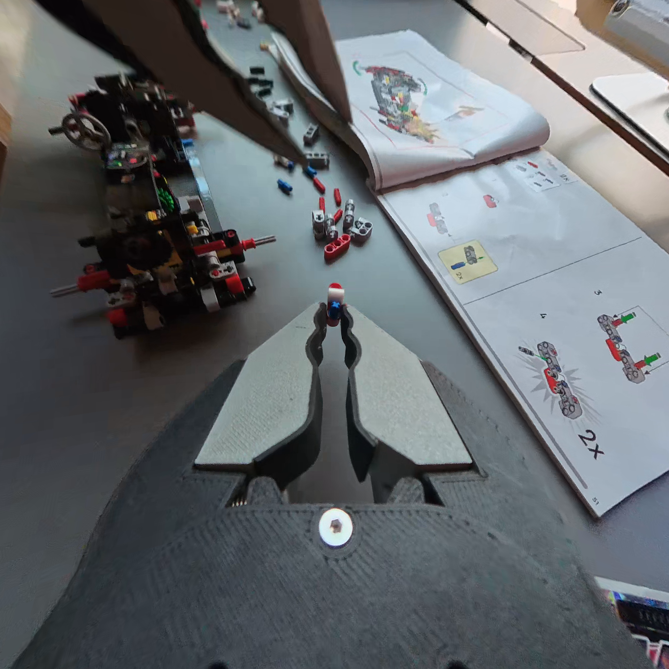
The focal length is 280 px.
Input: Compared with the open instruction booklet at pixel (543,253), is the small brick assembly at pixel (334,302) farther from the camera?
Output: No
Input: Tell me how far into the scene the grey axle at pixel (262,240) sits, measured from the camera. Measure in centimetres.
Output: It's 19.1 cm away.
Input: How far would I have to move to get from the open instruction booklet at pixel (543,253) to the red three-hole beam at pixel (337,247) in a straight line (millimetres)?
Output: roughly 160 mm
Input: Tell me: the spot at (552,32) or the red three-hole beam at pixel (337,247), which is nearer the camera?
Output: The red three-hole beam at pixel (337,247) is in front.
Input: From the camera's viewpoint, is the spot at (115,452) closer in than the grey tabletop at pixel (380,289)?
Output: Yes
